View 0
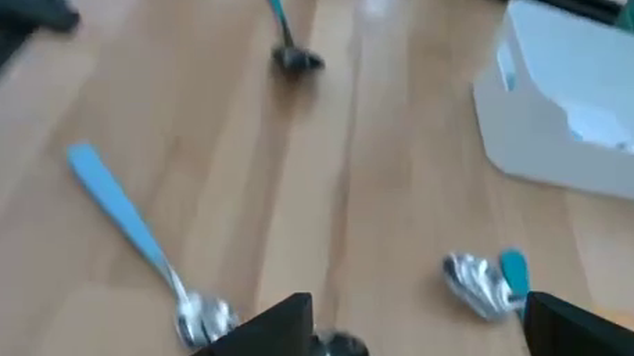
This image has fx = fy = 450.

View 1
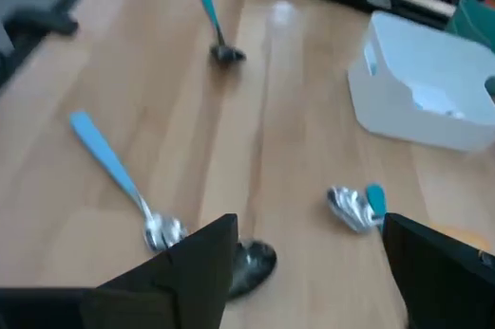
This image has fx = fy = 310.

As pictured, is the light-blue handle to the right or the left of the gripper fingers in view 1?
left
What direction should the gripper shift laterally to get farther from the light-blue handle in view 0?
right
